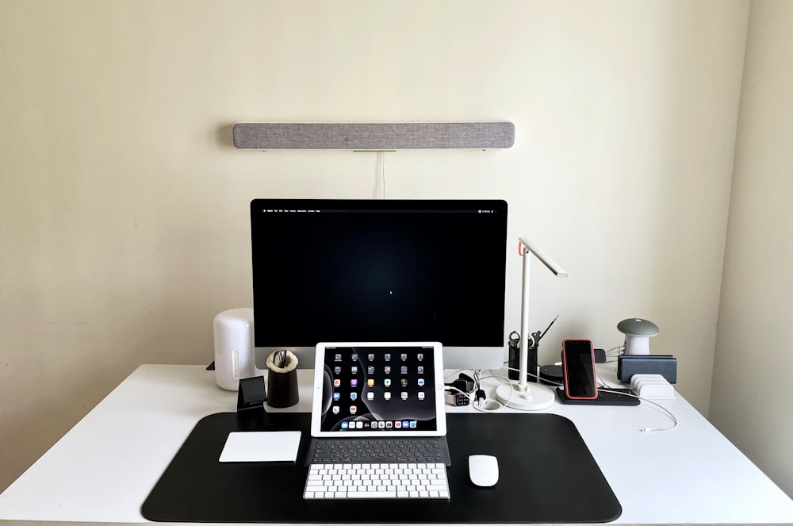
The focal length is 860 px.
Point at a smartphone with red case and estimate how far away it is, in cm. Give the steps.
Pixel: (579, 369)
Opposite edges: (576, 339), (582, 399)
Apparent span = sqrt((582 - 576)^2 + (399 - 339)^2) = 60 px
Physical span: about 14.8 cm
Distance from the camera = focal length * physical span / apparent span = 860 * 14.8 / 60 = 212.1 cm
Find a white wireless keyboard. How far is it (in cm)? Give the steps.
Pixel: (377, 481)
Opposite edges: (306, 482), (447, 481)
Apparent span = sqrt((447 - 306)^2 + (482 - 481)^2) = 141 px
Physical span: about 28.4 cm
Distance from the camera = focal length * physical span / apparent span = 860 * 28.4 / 141 = 173.2 cm
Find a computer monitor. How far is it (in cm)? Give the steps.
Pixel: (379, 275)
Opposite edges: (253, 270), (503, 280)
Apparent span = sqrt((503 - 253)^2 + (280 - 270)^2) = 250 px
Physical span: about 58.5 cm
Distance from the camera = focal length * physical span / apparent span = 860 * 58.5 / 250 = 201.2 cm
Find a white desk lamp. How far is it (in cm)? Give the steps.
Pixel: (522, 386)
Opposite edges: (524, 408), (534, 245)
Apparent span = sqrt((534 - 524)^2 + (408 - 245)^2) = 163 px
Physical span: about 39.8 cm
Distance from the camera = focal length * physical span / apparent span = 860 * 39.8 / 163 = 210.0 cm
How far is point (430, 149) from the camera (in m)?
2.337
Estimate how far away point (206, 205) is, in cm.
239.3
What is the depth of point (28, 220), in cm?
240.2
